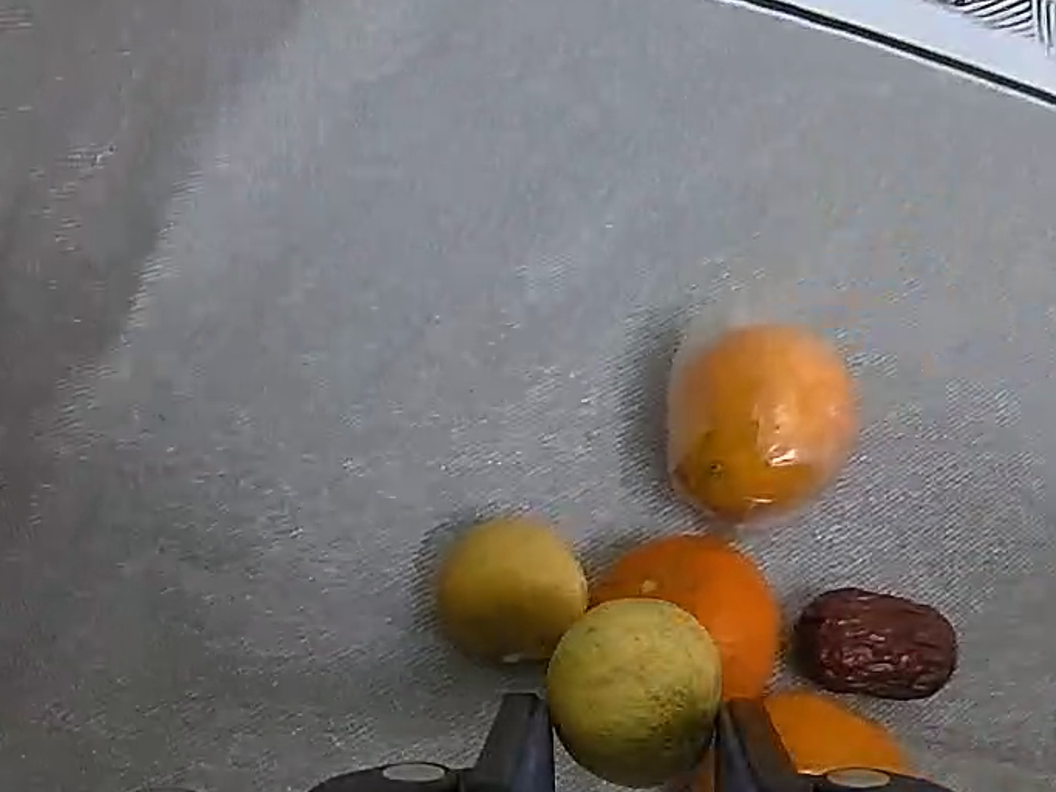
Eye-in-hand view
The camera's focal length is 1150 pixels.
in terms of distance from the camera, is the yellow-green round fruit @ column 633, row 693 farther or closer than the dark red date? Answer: Closer.
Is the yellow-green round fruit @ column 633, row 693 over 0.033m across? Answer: Nope.
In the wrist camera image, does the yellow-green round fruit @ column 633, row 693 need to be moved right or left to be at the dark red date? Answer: Right.
